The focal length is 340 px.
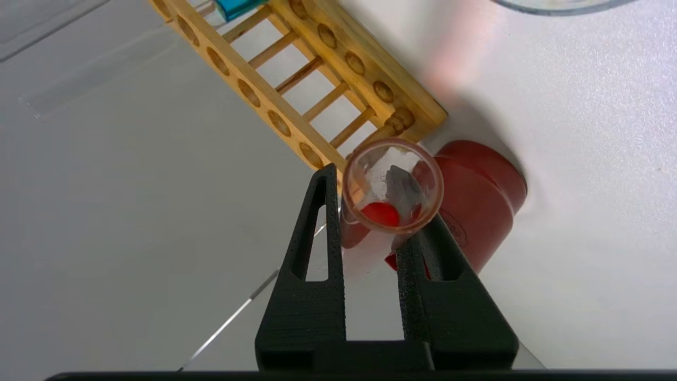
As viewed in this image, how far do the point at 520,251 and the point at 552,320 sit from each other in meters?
0.108

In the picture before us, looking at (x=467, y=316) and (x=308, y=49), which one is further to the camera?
(x=308, y=49)

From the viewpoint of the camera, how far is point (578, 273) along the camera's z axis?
0.255 m

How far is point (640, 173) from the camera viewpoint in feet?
0.543

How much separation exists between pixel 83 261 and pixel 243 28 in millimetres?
303

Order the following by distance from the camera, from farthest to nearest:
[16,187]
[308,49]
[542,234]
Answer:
[16,187], [308,49], [542,234]

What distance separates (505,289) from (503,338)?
0.343 m

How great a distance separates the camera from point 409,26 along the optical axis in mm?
204

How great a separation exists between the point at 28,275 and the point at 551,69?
1.599 feet

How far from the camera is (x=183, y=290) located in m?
0.379

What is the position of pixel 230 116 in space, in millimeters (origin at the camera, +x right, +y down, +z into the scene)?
(-130, -90, 426)

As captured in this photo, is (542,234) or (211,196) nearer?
(542,234)

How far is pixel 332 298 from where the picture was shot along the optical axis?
78 millimetres

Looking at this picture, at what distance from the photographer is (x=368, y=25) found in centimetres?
22.8

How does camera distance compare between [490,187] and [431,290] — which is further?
[490,187]

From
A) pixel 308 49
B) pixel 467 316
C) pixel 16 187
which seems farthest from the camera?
pixel 16 187

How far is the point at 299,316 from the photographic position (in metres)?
0.074

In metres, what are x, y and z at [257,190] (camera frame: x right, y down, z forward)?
(-0.094, 0.003, 0.414)

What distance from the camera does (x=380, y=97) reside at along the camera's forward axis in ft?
0.837

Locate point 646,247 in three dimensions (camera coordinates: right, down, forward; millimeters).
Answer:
(179, 34, 194)

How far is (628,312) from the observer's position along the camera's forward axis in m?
0.245

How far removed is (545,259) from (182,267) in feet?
1.180

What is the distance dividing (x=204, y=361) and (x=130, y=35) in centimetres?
39.8
